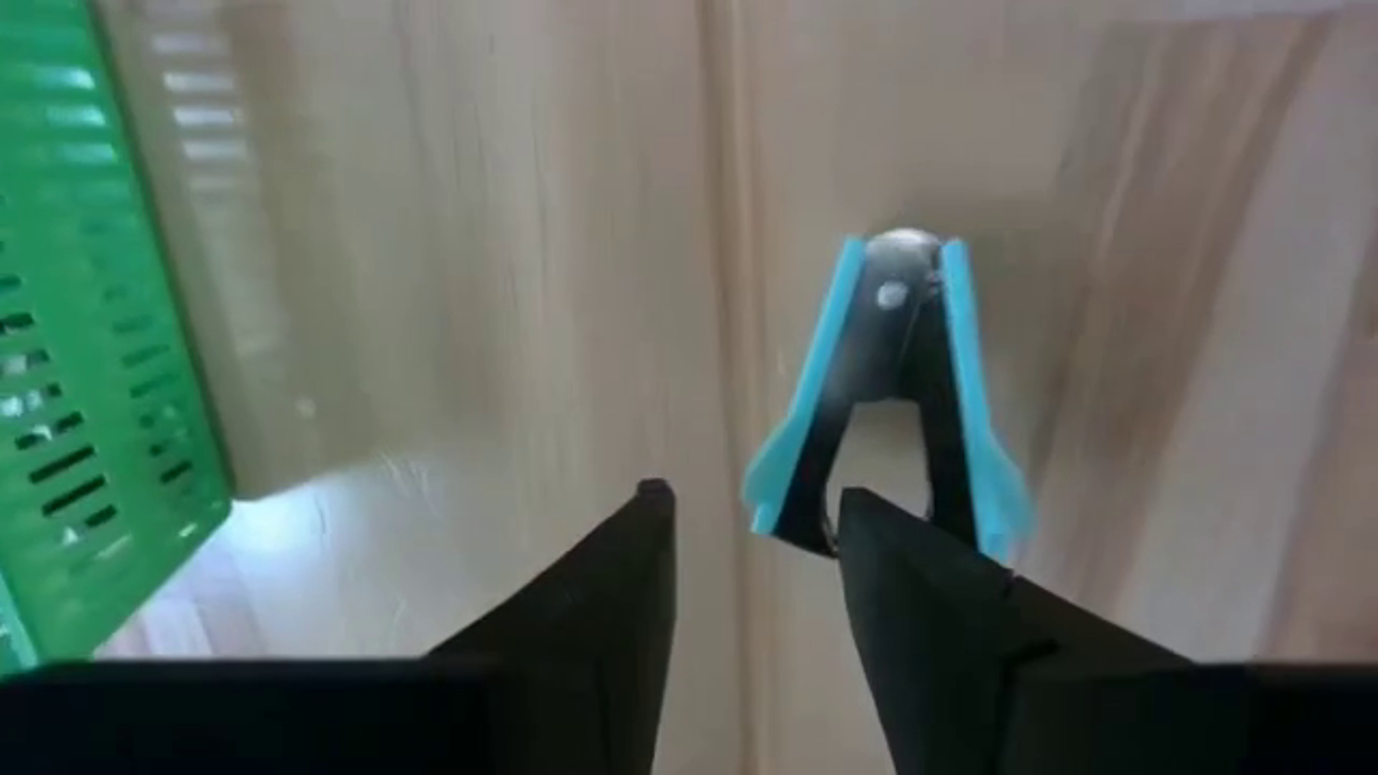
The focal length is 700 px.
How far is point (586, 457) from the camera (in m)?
0.178
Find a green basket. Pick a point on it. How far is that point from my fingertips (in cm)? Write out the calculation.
Where the fingertips would meet: pixel (759, 516), depth ≈ 11.0 cm
Green basket: pixel (113, 472), depth ≈ 16.3 cm
Ahead = object depth - fingertip depth = 16.3 - 11.0 = 5.3 cm
Right of the fingertips ≈ -14.8 cm
Down from the fingertips ≈ -0.1 cm
Distance = √(ahead² + right² + down²) = √(5.3² + (-14.8)² + (-0.1)²) = 15.7 cm
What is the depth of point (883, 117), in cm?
13.9
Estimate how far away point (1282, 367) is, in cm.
13.6
